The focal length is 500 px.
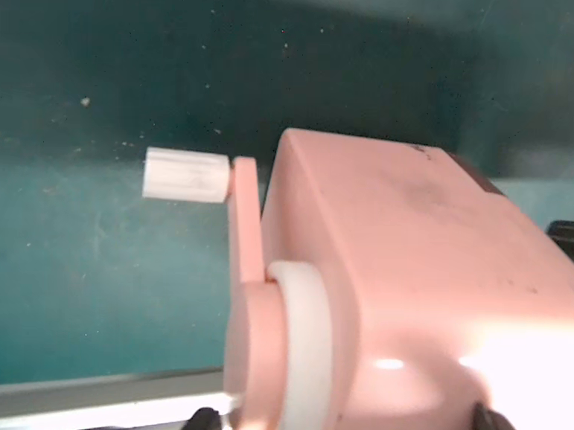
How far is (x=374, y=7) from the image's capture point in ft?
0.411

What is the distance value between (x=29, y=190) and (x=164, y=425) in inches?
3.62

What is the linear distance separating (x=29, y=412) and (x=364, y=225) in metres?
0.131

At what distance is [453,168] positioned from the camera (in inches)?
5.15

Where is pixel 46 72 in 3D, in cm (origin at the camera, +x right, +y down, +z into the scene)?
(-5.5, -3.2, 12.2)

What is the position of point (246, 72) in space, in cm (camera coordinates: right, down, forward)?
(-1.0, -3.5, 12.9)

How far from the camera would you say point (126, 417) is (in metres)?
0.180

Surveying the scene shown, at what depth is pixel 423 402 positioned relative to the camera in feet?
0.284

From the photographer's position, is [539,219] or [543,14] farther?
[539,219]

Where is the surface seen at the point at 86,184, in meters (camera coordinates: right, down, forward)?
(-0.051, -0.008, 0.138)

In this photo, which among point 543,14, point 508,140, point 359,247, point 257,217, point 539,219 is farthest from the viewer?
point 539,219

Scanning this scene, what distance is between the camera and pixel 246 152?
141mm

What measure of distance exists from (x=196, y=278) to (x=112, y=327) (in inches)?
1.13

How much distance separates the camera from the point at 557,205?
0.172 metres

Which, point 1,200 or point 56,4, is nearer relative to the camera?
point 56,4

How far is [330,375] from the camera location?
0.287ft

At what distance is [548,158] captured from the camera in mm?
160

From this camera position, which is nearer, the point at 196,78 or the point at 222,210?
the point at 196,78

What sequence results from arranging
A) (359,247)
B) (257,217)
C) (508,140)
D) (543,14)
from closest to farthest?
(359,247) < (257,217) < (543,14) < (508,140)

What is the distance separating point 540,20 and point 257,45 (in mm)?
83

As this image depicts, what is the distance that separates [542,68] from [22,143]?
0.145 meters

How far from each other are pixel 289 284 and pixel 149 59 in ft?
0.217

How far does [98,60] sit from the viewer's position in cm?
12.2
